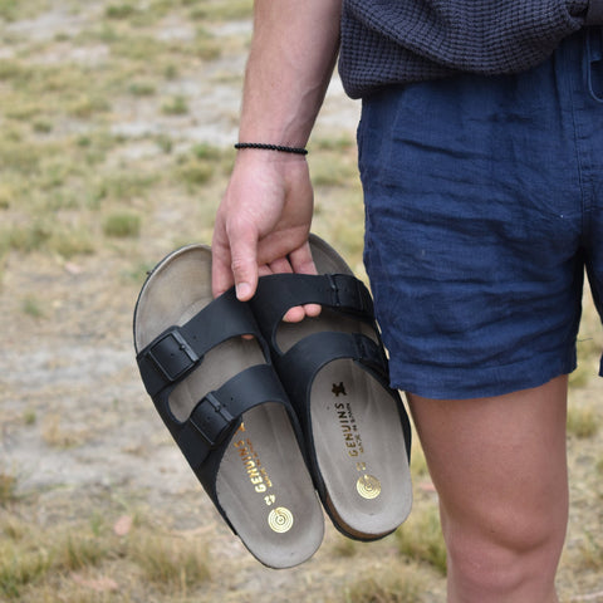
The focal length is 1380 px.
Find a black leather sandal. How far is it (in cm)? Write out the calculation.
Pixel: (228, 408)
Edges: (162, 260), (295, 564)
Size in the image = sqrt((295 - 162)**2 + (564 - 260)**2) = 332 px
Actual size ~ 27.9 cm
Distance = focal length * actual size / size in the image = 1380 * 27.9 / 332 = 116.0 cm
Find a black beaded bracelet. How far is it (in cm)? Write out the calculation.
Pixel: (271, 147)
Edges: (235, 145), (307, 151)
Size in the image = sqrt((307 - 235)**2 + (151 - 145)**2) = 72 px
Actual size ~ 5.6 cm
Distance = focal length * actual size / size in the image = 1380 * 5.6 / 72 = 107.3 cm
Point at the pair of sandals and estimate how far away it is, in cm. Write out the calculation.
Pixel: (278, 401)
Edges: (175, 253), (373, 539)
Size in the image = sqrt((373 - 175)**2 + (539 - 253)**2) = 348 px
Actual size ~ 29.3 cm
Distance = focal length * actual size / size in the image = 1380 * 29.3 / 348 = 116.2 cm
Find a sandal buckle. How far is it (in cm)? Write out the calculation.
Pixel: (211, 420)
Edges: (206, 395), (216, 446)
Size in the image = sqrt((216 - 206)**2 + (446 - 395)**2) = 52 px
Actual size ~ 4.3 cm
Distance = focal length * actual size / size in the image = 1380 * 4.3 / 52 = 114.1 cm
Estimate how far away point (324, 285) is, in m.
1.181
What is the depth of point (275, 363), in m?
1.171
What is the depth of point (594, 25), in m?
0.897
